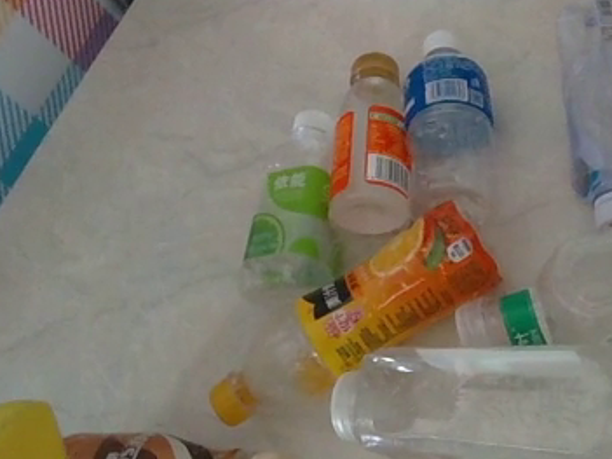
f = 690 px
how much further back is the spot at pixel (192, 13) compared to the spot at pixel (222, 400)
Depth difference is 13.0 inches.
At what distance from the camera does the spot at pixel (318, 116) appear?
21.7 inches.
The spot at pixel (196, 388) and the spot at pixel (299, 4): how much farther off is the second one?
About 6.7 inches.
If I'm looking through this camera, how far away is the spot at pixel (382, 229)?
The camera is 19.5 inches from the spot at pixel (382, 229).
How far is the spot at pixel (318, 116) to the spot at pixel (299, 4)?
It's about 8.1 inches.
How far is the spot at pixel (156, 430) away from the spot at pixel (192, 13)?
~18.5 inches
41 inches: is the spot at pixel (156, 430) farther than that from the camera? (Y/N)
N
